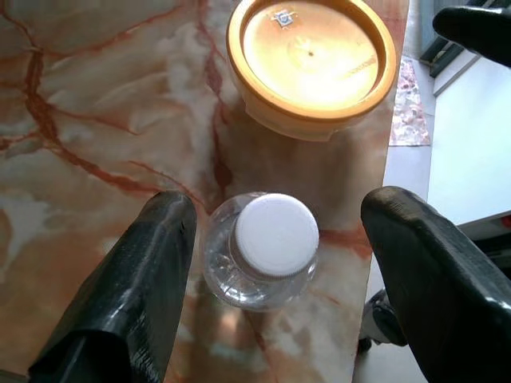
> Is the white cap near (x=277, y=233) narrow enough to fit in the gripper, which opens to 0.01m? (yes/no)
no
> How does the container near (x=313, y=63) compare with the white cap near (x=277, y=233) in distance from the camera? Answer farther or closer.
farther
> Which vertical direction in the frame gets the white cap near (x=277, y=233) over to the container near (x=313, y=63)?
up
